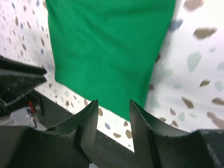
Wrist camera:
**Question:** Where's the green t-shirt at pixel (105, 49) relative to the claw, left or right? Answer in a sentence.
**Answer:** Compared with the jaws, the green t-shirt at pixel (105, 49) is off to the left.

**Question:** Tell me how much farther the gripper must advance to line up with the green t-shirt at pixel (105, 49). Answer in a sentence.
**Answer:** Measured along the approach axis, the fingertips are short of the green t-shirt at pixel (105, 49) by 90 mm.

